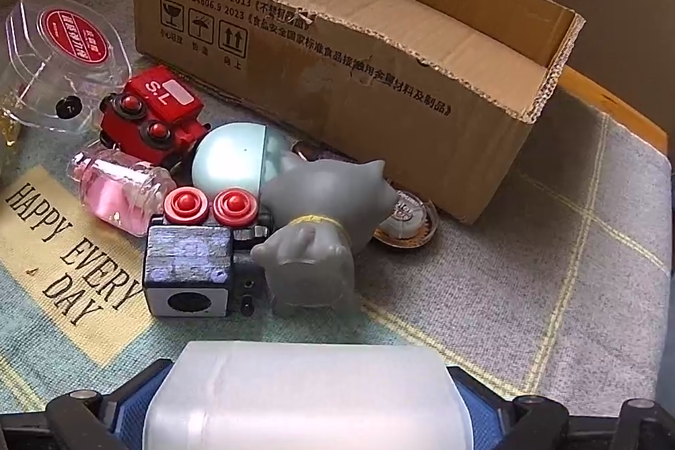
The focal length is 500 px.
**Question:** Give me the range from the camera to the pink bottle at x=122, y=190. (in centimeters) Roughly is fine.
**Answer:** ~21 cm

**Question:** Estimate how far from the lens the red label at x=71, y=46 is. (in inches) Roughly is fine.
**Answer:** ~9 in

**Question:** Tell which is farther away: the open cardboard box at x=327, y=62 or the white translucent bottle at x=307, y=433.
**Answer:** the open cardboard box

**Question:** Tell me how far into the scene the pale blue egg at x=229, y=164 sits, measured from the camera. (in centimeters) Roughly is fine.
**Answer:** ~23 cm

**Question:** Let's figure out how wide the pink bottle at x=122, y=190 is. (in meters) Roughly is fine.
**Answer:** ~0.03 m

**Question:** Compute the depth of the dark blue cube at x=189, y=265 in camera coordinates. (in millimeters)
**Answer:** ~188 mm

